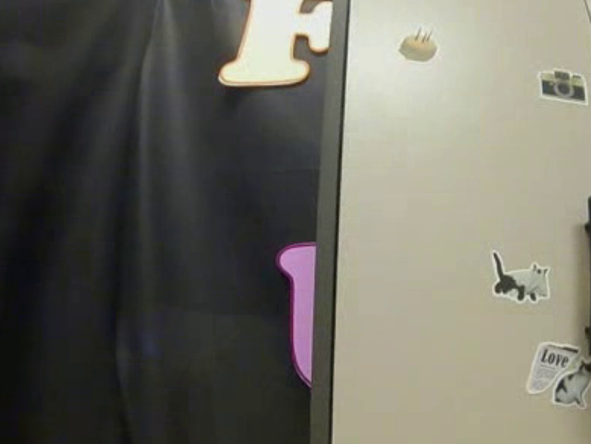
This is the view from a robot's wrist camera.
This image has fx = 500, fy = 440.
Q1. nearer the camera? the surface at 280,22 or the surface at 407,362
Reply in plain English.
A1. Comparing how far the surface at 280,22 and the surface at 407,362 are from the camera, the nearer is the surface at 407,362.

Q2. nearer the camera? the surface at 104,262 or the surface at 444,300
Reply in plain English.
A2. Comparing how far the surface at 104,262 and the surface at 444,300 are from the camera, the nearer is the surface at 444,300.

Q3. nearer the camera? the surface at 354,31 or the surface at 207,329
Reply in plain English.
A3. Comparing how far the surface at 354,31 and the surface at 207,329 are from the camera, the nearer is the surface at 354,31.

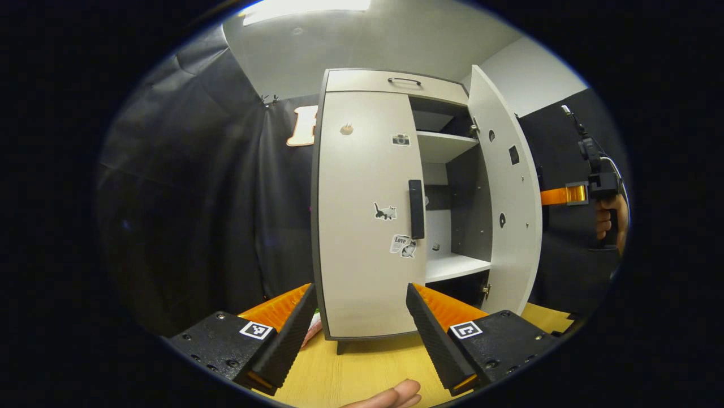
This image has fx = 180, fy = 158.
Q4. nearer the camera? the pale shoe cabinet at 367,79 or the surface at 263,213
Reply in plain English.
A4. Comparing how far the pale shoe cabinet at 367,79 and the surface at 263,213 are from the camera, the nearer is the pale shoe cabinet at 367,79.

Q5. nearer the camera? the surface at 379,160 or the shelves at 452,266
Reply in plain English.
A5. Comparing how far the surface at 379,160 and the shelves at 452,266 are from the camera, the nearer is the surface at 379,160.

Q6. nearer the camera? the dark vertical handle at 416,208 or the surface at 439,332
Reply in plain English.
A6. Comparing how far the dark vertical handle at 416,208 and the surface at 439,332 are from the camera, the nearer is the surface at 439,332.

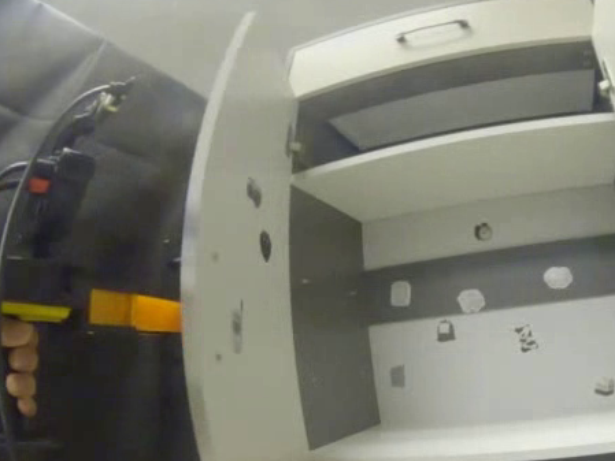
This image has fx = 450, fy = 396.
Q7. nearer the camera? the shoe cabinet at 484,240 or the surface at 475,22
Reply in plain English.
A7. Comparing how far the shoe cabinet at 484,240 and the surface at 475,22 are from the camera, the nearer is the surface at 475,22.

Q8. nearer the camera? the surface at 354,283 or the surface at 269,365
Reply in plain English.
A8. Comparing how far the surface at 354,283 and the surface at 269,365 are from the camera, the nearer is the surface at 269,365.

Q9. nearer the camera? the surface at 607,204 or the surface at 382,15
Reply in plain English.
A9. Comparing how far the surface at 607,204 and the surface at 382,15 are from the camera, the nearer is the surface at 607,204.

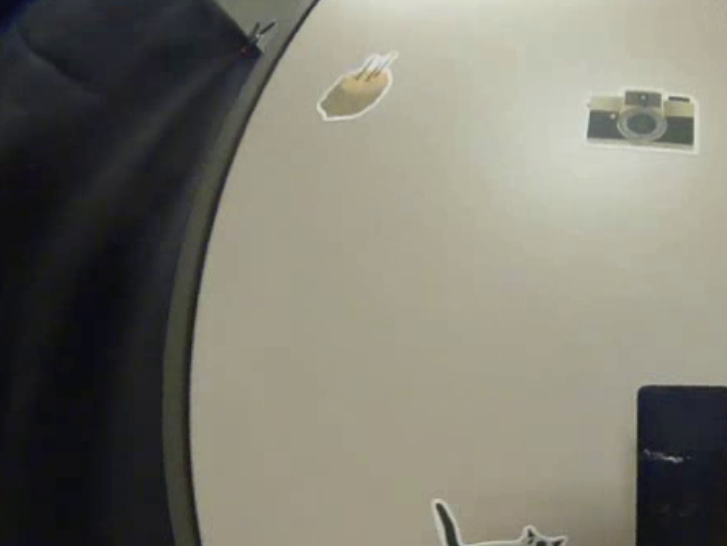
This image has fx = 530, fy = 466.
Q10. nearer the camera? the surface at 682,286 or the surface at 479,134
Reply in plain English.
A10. Comparing how far the surface at 682,286 and the surface at 479,134 are from the camera, the nearer is the surface at 682,286.

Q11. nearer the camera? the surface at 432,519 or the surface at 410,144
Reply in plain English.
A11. Comparing how far the surface at 432,519 and the surface at 410,144 are from the camera, the nearer is the surface at 432,519.

